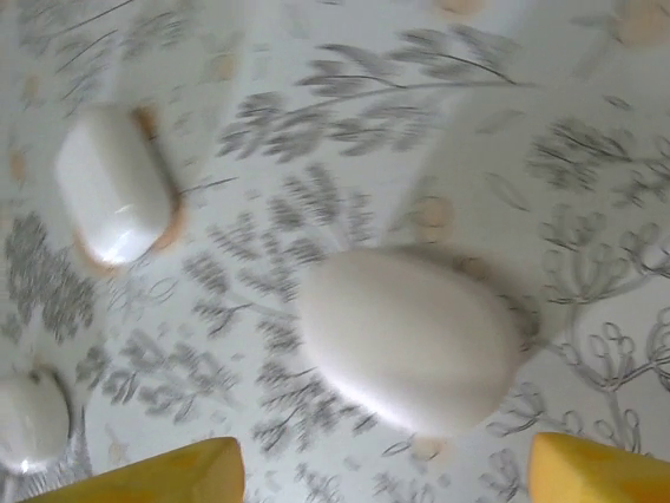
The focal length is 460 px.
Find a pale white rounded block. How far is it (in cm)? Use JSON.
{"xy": [111, 180], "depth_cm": 16.8}
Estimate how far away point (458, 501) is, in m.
0.135
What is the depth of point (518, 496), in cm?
12.7
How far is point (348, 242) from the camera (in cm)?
14.7
